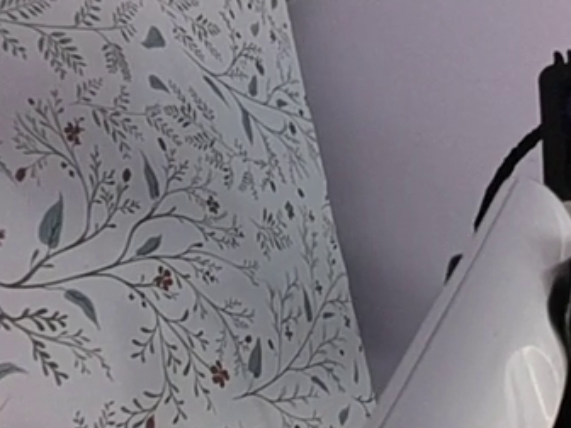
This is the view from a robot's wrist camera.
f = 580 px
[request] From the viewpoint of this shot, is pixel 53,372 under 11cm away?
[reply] no
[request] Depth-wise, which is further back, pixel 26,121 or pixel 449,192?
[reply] pixel 449,192
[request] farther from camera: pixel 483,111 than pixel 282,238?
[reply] yes
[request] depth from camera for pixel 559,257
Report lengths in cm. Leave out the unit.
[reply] 10.8
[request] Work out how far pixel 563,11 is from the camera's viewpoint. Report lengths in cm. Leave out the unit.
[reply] 60.5
